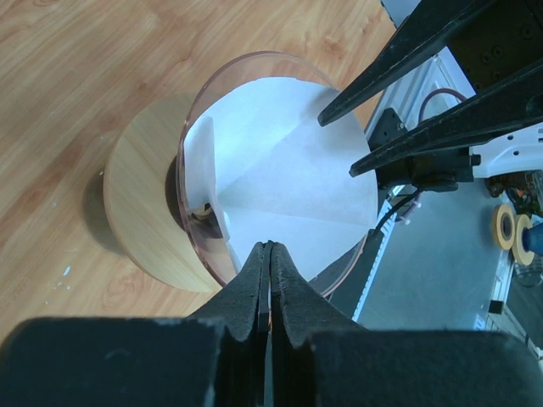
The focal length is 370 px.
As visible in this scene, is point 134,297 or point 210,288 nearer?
point 210,288

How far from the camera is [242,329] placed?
68 mm

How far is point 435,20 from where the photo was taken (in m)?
0.139

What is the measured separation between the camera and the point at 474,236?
2.460ft

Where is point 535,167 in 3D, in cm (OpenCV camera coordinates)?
(29.7, -4.1, 40.7)

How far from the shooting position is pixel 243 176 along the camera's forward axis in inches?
8.00

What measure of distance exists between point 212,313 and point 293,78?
11.5 cm

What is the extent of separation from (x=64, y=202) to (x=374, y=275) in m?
0.412

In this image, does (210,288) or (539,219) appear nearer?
(210,288)

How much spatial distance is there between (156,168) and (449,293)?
639 millimetres

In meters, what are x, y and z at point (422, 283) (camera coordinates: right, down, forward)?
(0.256, 0.136, 0.616)

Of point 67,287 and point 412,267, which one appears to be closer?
point 67,287

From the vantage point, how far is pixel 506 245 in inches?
31.13

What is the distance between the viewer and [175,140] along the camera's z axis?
0.207 m

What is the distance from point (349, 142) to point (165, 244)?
0.374 ft

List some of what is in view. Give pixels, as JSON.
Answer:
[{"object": "filter", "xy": [288, 170]}]

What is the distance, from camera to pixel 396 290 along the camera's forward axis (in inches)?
22.35

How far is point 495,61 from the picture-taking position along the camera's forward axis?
0.163m
